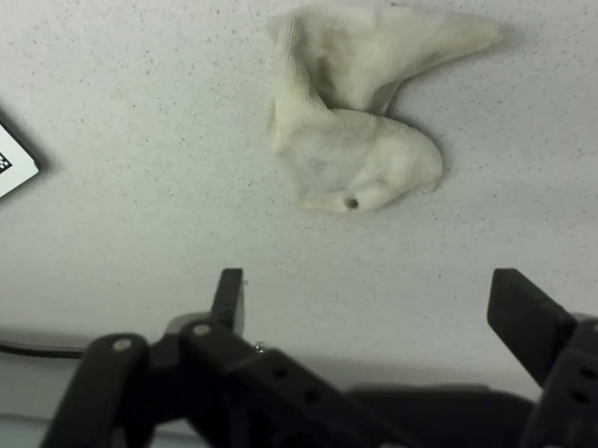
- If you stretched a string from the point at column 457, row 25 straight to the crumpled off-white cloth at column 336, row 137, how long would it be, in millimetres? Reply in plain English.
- The direct distance between the point at column 457, row 25 and the crumpled off-white cloth at column 336, row 137 works out to 113 millimetres.
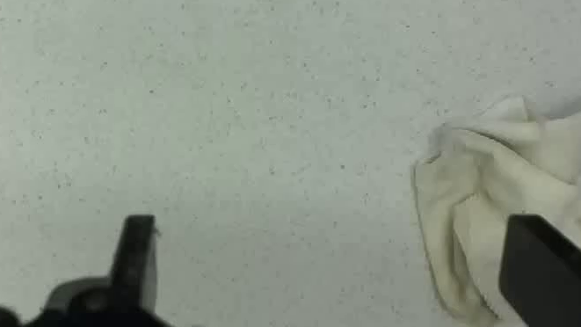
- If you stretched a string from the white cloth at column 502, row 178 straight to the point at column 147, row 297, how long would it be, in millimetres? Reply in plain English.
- The direct distance between the white cloth at column 502, row 178 and the point at column 147, row 297 works out to 385 millimetres.
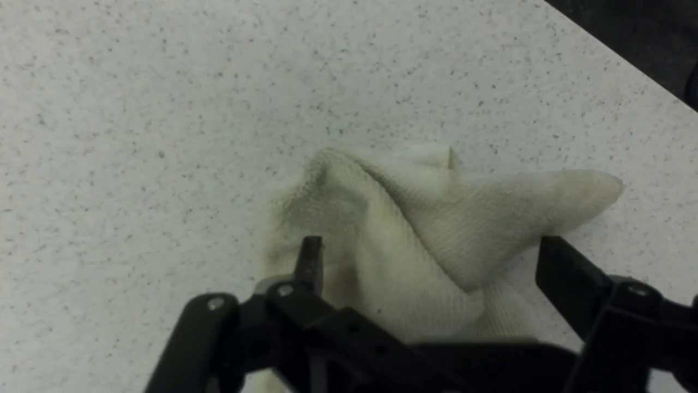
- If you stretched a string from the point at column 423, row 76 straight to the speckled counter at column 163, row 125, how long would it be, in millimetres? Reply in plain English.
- The direct distance between the point at column 423, row 76 and the speckled counter at column 163, row 125 works out to 119 millimetres.
